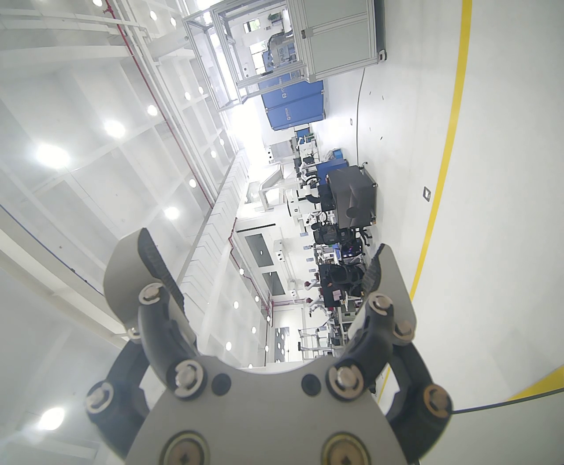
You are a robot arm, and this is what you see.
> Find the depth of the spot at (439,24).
Its depth is about 102.4 centimeters.
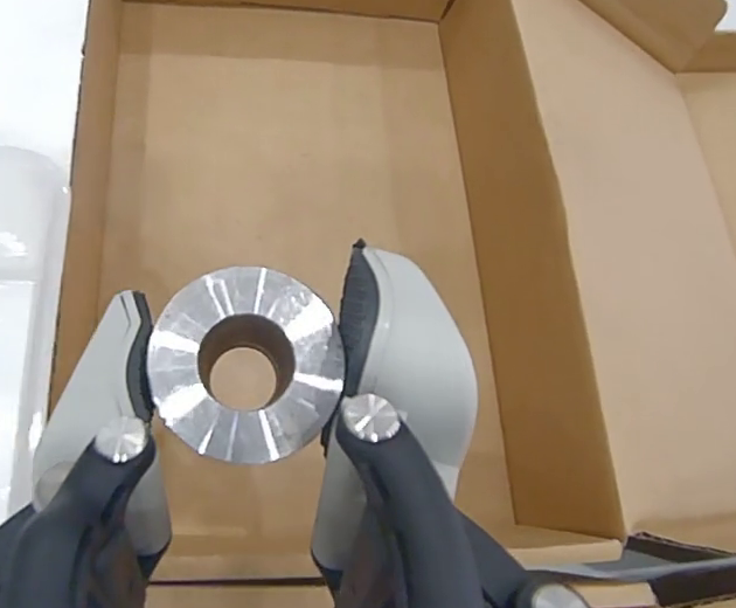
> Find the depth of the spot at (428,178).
Its depth is about 33.1 centimeters.
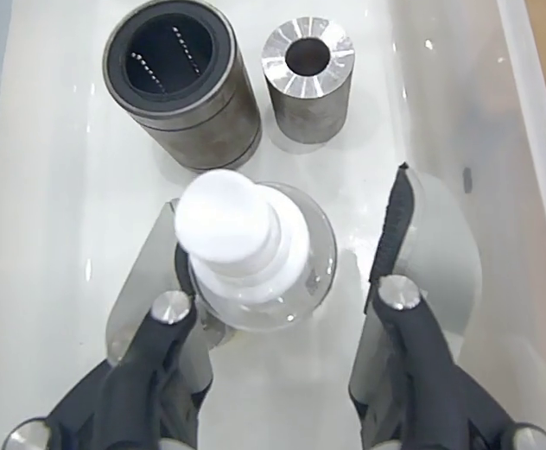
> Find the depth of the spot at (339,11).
Its depth is about 22.2 centimeters.
